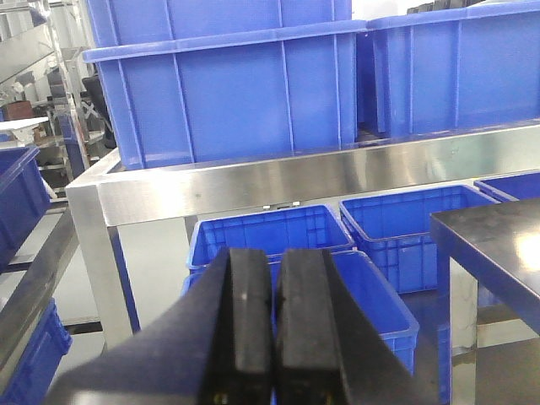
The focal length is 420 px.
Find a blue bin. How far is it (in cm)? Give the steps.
Location: (267, 92)
Opposite edges: (110, 111), (355, 83)
Size in pixels = sqrt((355 - 110)^2 + (111 - 83)^2) = 247 px
Physical size: about 32.1 cm
Distance = focal length * physical size / size in pixels = 420 * 32.1 / 247 = 54.6 cm
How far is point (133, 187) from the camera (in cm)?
51.2
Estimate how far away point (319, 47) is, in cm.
53.0
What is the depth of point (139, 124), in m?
0.545
